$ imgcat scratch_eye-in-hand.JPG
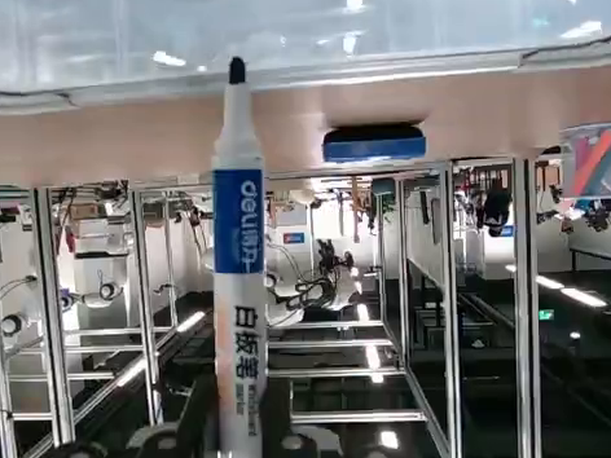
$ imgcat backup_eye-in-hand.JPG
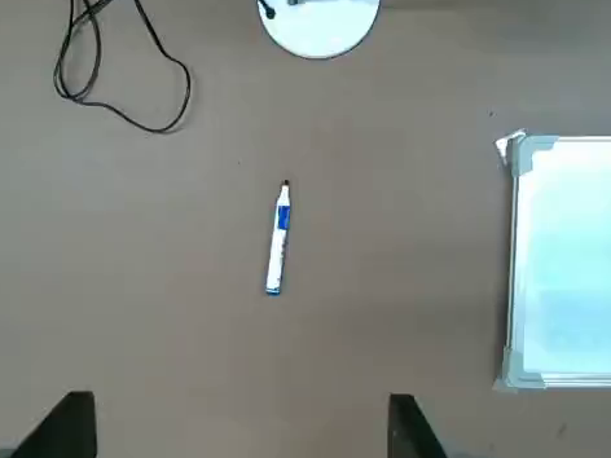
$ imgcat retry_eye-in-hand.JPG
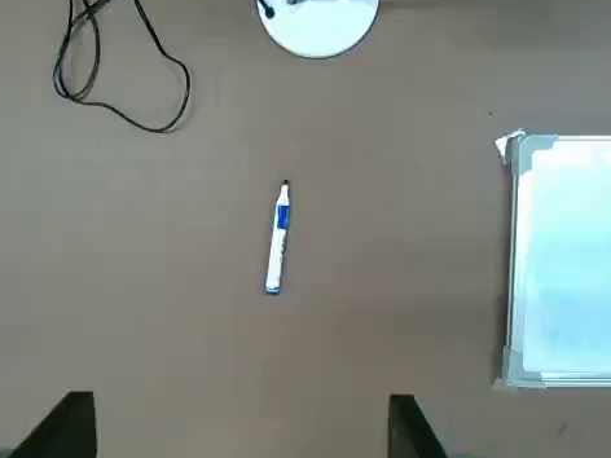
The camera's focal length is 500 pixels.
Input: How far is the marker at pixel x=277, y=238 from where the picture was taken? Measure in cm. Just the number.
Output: 59.3
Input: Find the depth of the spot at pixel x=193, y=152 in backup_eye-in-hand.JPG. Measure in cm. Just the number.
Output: 59.4
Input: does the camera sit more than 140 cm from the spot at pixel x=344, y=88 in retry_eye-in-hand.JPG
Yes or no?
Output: no
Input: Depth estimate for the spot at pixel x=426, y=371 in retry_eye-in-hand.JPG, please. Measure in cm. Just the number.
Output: 61.6
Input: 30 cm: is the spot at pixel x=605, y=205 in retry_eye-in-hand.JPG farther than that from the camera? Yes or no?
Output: yes
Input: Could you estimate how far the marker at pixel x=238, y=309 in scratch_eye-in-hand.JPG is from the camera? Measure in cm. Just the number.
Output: 13.4
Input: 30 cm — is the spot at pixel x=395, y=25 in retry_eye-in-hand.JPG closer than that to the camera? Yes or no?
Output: no
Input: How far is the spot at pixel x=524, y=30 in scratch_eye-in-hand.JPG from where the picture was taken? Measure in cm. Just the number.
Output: 20.1
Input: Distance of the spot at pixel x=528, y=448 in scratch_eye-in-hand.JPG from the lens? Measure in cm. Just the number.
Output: 122.5
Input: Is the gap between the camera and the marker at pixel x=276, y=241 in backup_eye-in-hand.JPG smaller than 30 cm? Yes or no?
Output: no
